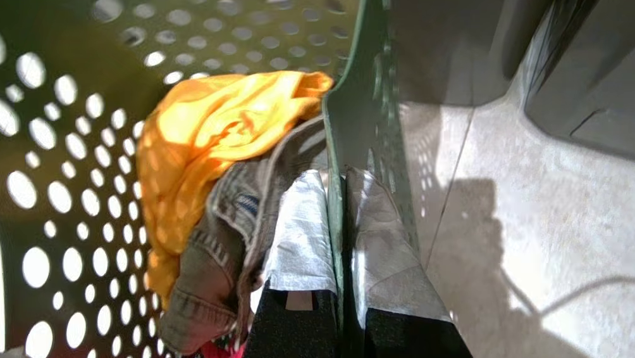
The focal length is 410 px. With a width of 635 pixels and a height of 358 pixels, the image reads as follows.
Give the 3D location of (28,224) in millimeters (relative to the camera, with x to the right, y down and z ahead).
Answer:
(-137, 21, 184)

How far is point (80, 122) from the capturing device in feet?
0.656

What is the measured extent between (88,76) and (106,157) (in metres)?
0.042

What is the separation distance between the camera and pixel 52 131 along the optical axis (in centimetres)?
18.8

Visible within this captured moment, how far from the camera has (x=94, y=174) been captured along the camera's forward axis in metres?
0.209

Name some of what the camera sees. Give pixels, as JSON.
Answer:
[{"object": "mustard yellow garment", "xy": [209, 134]}]

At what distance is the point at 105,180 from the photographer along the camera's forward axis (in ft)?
0.721

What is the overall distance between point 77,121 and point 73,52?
35mm

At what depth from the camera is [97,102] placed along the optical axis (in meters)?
0.211

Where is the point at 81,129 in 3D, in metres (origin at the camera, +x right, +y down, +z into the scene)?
(-0.119, -0.025, 0.201)

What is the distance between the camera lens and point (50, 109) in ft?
0.616

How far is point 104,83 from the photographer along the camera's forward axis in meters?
0.214

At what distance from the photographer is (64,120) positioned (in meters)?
0.192
